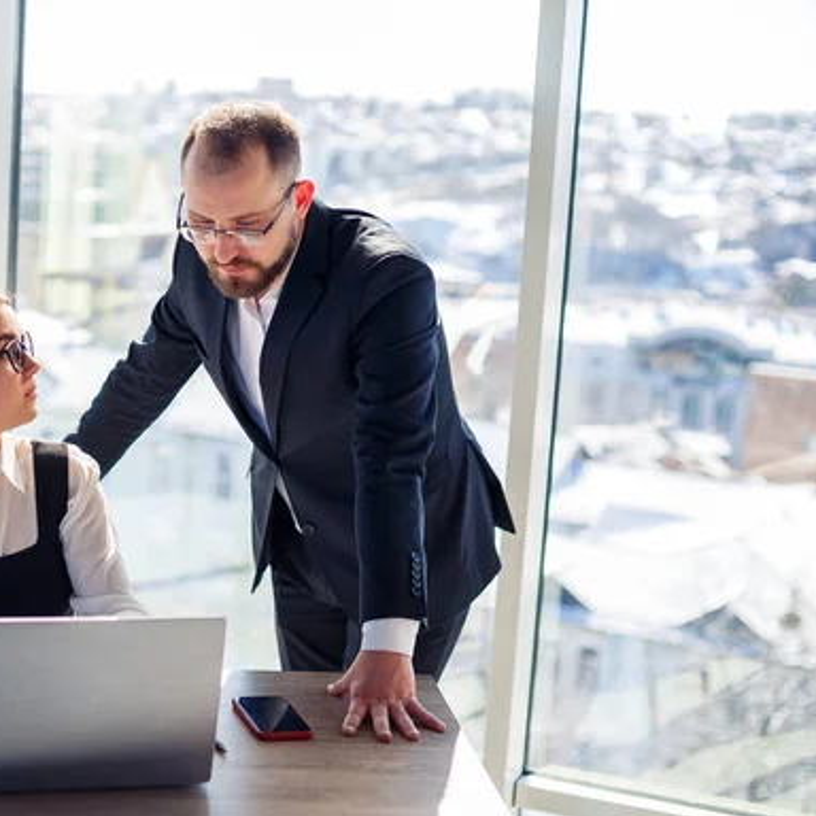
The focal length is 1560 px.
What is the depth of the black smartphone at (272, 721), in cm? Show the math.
Edges: (231, 701), (312, 736)
Physical size across the line of sight ≈ 11.5 cm
Size in pixels = sqrt((312 - 231)^2 + (736 - 701)^2) = 88 px
Distance = focal length * physical size / size in pixels = 1560 * 11.5 / 88 = 203.9 cm
